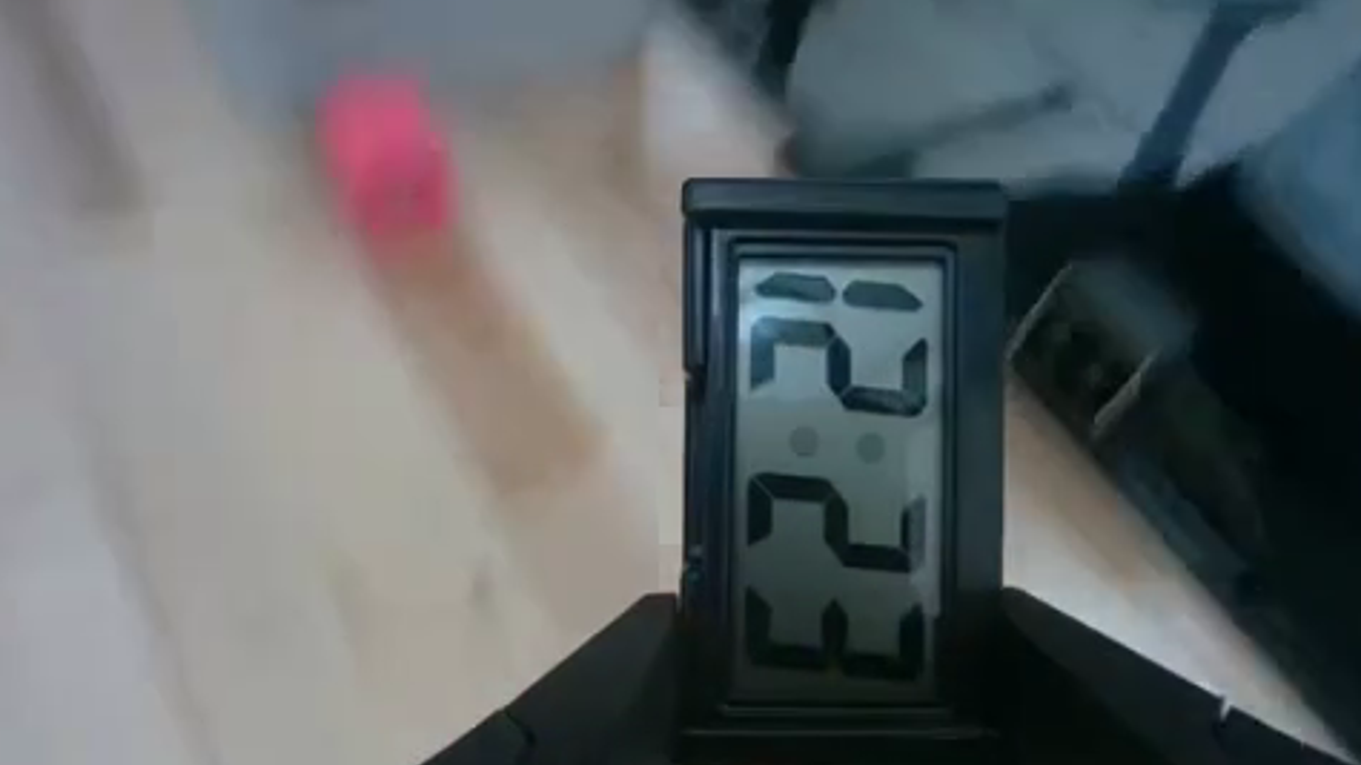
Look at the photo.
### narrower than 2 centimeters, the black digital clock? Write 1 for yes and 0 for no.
0

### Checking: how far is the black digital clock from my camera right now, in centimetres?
9.9

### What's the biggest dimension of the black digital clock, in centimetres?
6.0

